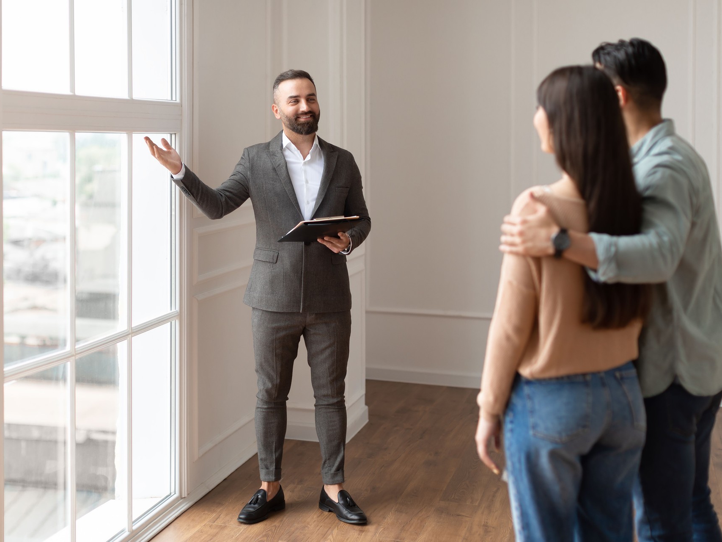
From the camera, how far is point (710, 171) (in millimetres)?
4264

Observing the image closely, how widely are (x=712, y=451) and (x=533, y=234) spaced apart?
9.26 feet

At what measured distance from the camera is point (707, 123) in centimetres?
426

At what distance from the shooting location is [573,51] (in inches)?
174

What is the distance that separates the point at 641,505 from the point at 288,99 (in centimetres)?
182

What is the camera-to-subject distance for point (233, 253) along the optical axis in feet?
10.7

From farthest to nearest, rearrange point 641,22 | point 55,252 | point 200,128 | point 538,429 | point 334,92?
point 641,22 > point 334,92 > point 200,128 > point 55,252 > point 538,429

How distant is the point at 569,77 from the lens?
4.54 ft

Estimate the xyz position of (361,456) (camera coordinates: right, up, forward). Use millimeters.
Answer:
(2, -902, 3547)

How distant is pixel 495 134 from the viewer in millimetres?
4616

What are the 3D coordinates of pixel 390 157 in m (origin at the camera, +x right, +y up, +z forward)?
(0.19, 0.75, 4.83)

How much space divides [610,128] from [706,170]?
38cm

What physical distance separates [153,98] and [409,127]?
239 centimetres

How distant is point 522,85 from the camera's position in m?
4.52

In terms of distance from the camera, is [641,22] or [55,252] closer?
[55,252]

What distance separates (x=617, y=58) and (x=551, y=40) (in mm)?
3095

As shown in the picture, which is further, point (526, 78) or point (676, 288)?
point (526, 78)

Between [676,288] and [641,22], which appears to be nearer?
[676,288]

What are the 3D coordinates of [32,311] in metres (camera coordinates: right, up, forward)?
(-0.94, -0.12, 2.06)

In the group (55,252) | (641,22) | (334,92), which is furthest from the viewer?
(641,22)

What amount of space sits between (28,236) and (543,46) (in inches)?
135

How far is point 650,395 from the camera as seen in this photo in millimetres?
1603

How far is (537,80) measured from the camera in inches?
176
